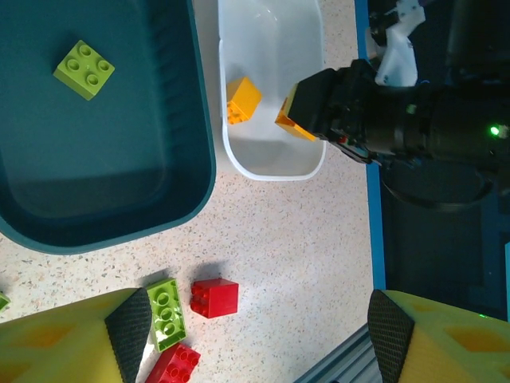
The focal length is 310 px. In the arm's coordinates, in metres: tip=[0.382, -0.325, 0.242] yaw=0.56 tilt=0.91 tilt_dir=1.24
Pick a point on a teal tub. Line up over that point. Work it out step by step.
Teal tub: pixel (119, 207)
Going straight down, the gripper lands at: (92, 249)
Gap right in the picture ≈ 0.039 m
Gap up in the picture ≈ 0.027 m
Picture right, in the arm's axes = (cos(yaw), sin(yaw)) = (cos(0.56), sin(0.56)) = (0.847, 0.531)
Picture up, in the arm's axes = (-sin(yaw), cos(yaw)) = (-0.531, 0.847)
Move = gap right × picture right + gap up × picture up = 0.039 × (0.847, 0.531) + 0.027 × (-0.531, 0.847) = (0.019, 0.044) m
New position = tip + move = (0.382, -0.325) + (0.019, 0.044) = (0.401, -0.281) m
Distance to move = √(0.019² + 0.044²) = 0.048 m
Lined up before the move (within 0.02 m)? 0.048 ≥ 0.02, so no
